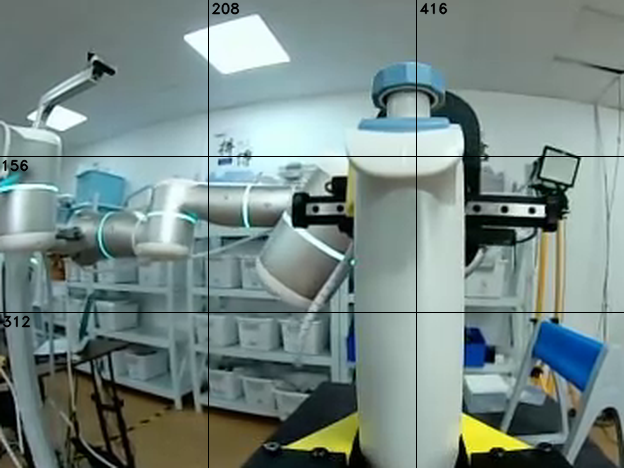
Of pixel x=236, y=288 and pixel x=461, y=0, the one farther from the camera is pixel x=236, y=288.
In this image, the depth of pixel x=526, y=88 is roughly 2.4 m.
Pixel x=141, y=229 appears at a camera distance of 0.8 m.
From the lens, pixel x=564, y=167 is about 1.7 m away.
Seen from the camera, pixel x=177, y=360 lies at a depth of 2.8 m.
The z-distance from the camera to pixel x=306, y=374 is 2.5 m.
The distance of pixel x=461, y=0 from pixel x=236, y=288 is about 2.3 m.
